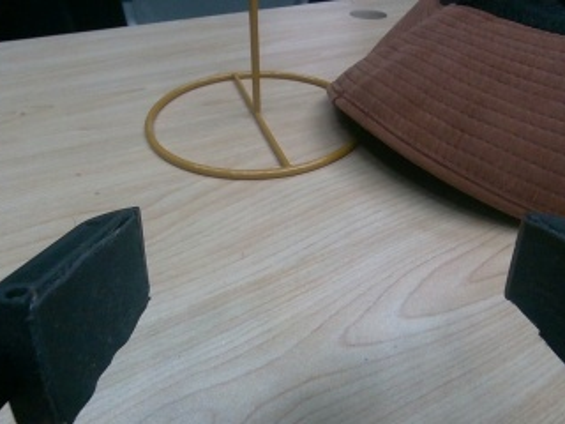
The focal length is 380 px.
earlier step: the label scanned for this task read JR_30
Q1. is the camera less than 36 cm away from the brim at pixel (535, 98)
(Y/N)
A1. Y

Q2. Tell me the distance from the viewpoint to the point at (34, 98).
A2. around 32.2 cm

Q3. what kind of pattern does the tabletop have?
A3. light wood grain

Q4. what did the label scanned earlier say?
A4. the label read JR_30.

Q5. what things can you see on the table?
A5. a brown hat and a gold wire stand

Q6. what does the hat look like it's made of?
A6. it looks like it's made of fabric.

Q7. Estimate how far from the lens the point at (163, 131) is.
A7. around 27.6 cm

